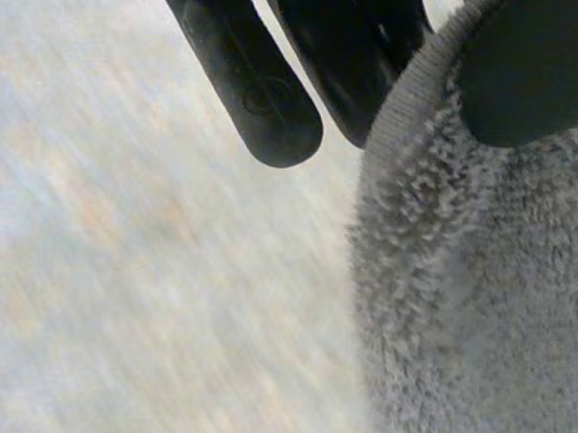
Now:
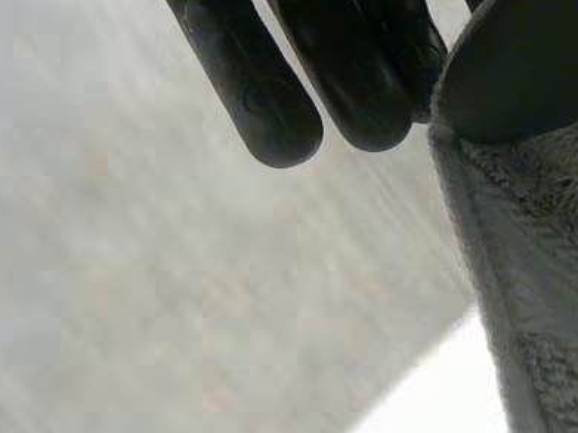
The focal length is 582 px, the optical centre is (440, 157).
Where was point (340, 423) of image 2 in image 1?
out of view
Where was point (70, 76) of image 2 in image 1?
[151, 102]
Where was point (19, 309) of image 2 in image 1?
[81, 357]
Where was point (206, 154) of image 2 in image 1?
[288, 192]
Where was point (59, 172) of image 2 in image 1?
[133, 206]
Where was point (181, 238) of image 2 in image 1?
[255, 287]
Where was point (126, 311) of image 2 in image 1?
[191, 367]
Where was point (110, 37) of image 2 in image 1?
[194, 61]
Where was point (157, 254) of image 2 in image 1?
[228, 304]
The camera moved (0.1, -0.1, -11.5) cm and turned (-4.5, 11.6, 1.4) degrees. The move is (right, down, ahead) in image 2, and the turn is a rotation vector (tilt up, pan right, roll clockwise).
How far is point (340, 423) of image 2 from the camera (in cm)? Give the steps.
Same point in image 1: out of view, so can't triangulate
Depth ≈ 68.4 cm
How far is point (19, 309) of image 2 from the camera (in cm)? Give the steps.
Same point in image 1: (81, 357)
Lens distortion: small
With the camera's turn undone = (81, 357) rotated by (4.5, -11.6, -1.4) degrees = (-89, 347)
Parallax in x = -89 − 19 = -108 px
Pixels from centre = -89 − 440 = -529 px
Depth = (focal length × move right − pixels from centre × move ahead) ÷ parallax = (582 × 0.1 − (-529) × (-11.5)) ÷ (-108) = (58.2 − 6083.5) ÷ (-108) = -6025.3 ÷ (-108) = 55.8 cm
